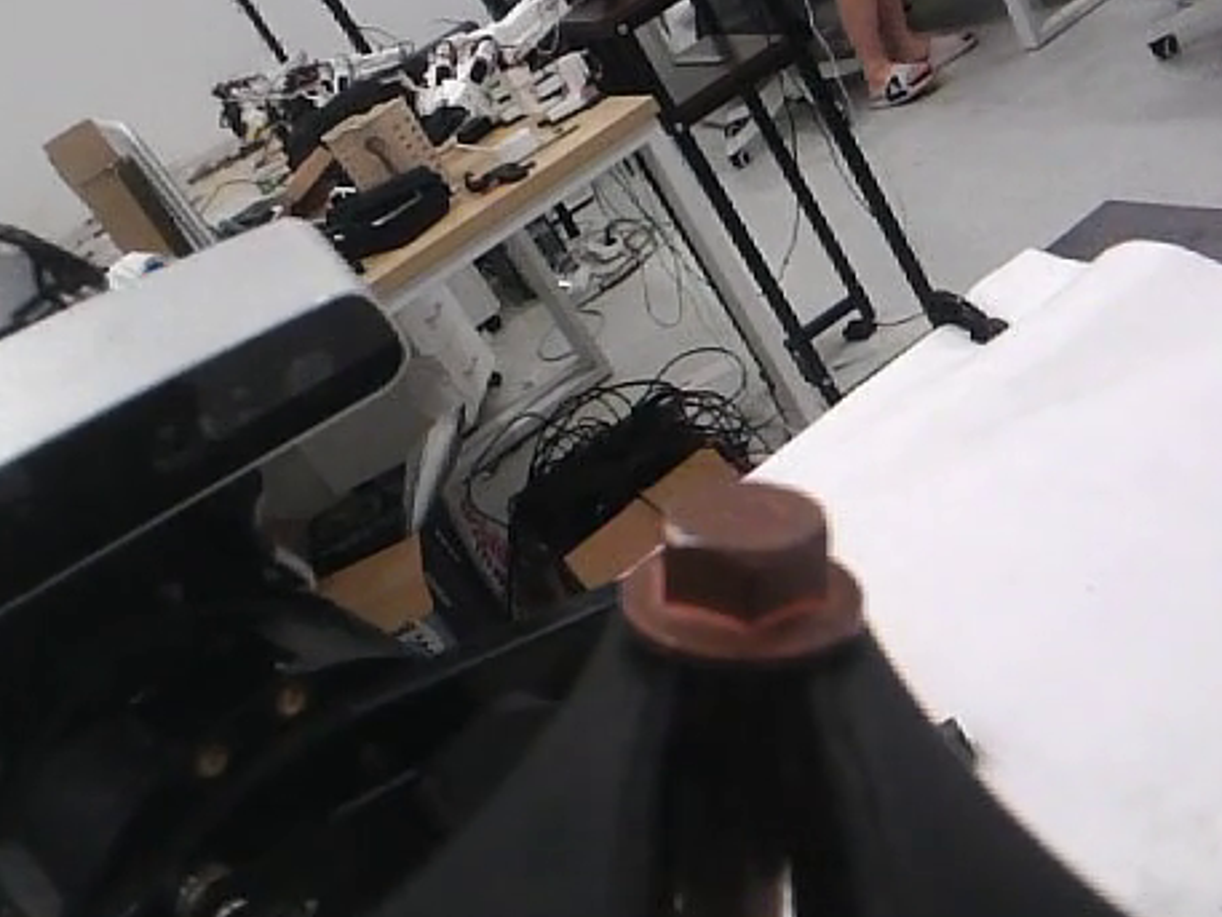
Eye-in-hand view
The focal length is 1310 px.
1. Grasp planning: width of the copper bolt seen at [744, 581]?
approx. 0.019 metres
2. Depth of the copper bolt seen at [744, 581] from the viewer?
approx. 0.106 metres
